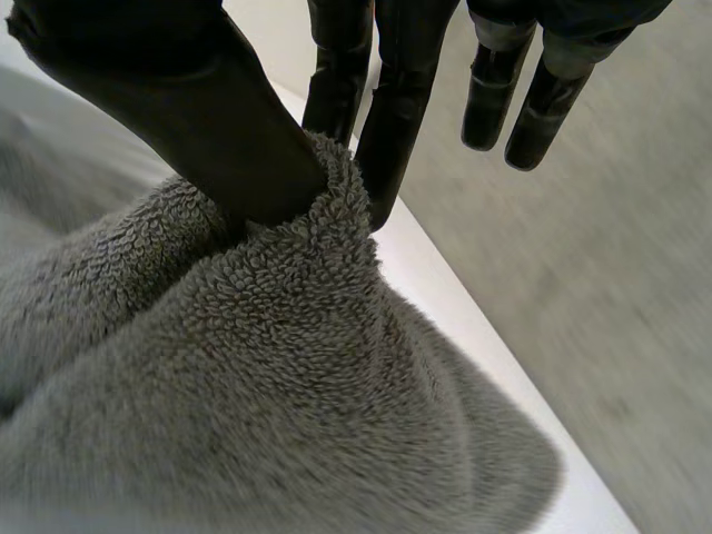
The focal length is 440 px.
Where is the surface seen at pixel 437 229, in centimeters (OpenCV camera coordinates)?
(15.3, -6.0, 78.6)

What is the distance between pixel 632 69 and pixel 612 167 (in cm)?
14.2

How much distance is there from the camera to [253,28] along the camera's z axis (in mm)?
816

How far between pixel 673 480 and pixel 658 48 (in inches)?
21.75

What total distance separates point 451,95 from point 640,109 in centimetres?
32.5

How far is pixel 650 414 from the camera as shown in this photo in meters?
0.527

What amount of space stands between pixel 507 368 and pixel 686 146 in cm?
36.5

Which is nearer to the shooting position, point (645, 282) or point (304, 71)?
point (645, 282)

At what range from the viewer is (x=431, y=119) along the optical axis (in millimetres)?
843

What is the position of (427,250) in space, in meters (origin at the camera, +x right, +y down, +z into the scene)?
(0.127, -0.021, 0.741)

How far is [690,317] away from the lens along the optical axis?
1.697ft

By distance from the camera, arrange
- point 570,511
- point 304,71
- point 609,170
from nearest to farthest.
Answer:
1. point 570,511
2. point 609,170
3. point 304,71

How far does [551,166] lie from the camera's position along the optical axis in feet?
2.181

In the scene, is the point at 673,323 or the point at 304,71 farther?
the point at 304,71

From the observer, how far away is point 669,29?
587 mm

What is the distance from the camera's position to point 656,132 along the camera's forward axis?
0.575 metres

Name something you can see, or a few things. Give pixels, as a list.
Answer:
- towel (279, 389)

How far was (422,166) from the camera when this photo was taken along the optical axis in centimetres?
83.7
